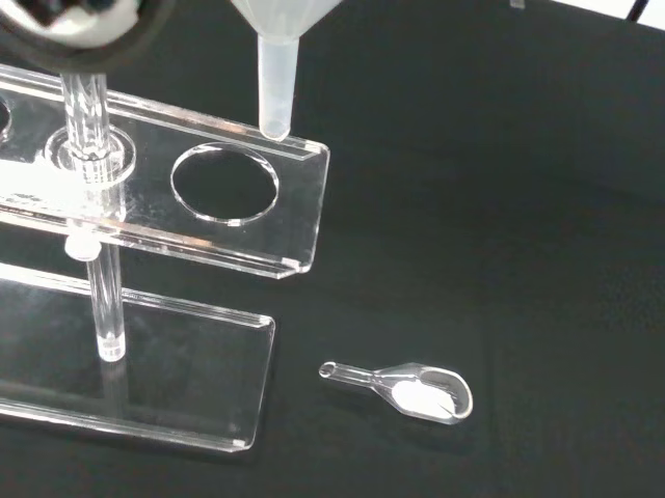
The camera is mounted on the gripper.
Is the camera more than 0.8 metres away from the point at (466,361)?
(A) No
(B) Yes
(A) No
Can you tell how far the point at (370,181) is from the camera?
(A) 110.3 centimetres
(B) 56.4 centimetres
(B) 56.4 centimetres
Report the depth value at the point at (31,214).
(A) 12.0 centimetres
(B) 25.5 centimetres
(B) 25.5 centimetres
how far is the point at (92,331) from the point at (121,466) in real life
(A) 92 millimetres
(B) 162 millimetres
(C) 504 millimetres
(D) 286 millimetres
(A) 92 millimetres
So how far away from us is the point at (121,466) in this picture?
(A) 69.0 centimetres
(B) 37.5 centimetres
(B) 37.5 centimetres
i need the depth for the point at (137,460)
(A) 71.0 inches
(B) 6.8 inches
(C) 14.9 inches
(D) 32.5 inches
(C) 14.9 inches
